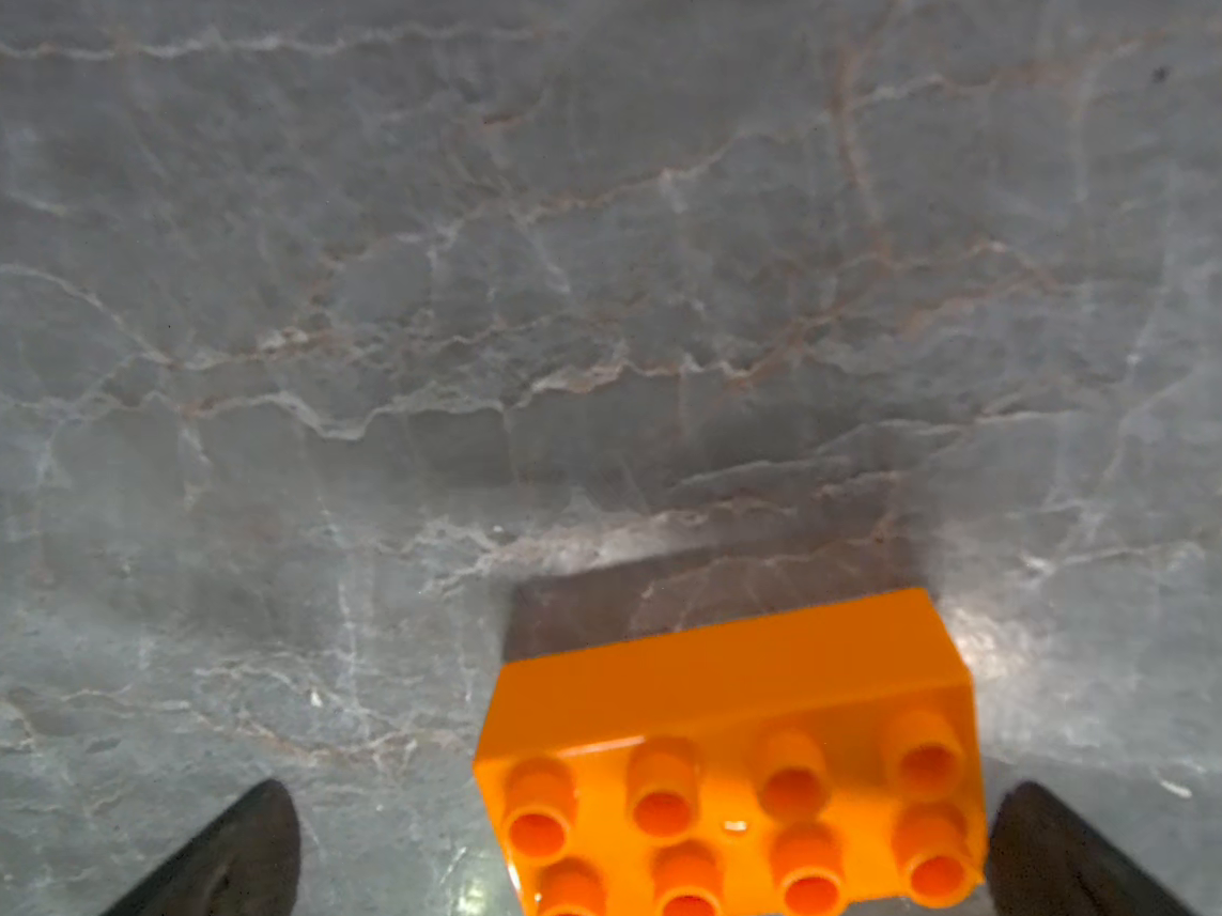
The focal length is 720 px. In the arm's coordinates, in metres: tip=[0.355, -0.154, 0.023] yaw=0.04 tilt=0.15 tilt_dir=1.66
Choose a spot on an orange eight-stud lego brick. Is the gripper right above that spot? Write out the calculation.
Orange eight-stud lego brick: pixel (729, 774)
Where the gripper would land: (647, 808)
Error right in the picture ~ 0.010 m
Error up in the picture ~ 0.009 m
Picture right, in the arm's axes = (cos(yaw), sin(yaw)) = (cos(0.04), sin(0.04)) = (0.999, 0.040)
Picture up, in the arm's axes = (-sin(yaw), cos(yaw)) = (-0.040, 0.999)
Move = error right * picture right + error up * picture up = 0.010 * (0.999, 0.040) + 0.009 * (-0.040, 0.999) = (0.010, 0.009) m
Goal = tip + move = (0.355, -0.154) + (0.010, 0.009) = (0.365, -0.145) m
Length of the move = sqrt(0.010**2 + 0.009**2) = 0.013 m
Lined up (within 0.02 m)? 0.013 < 0.02, so yes
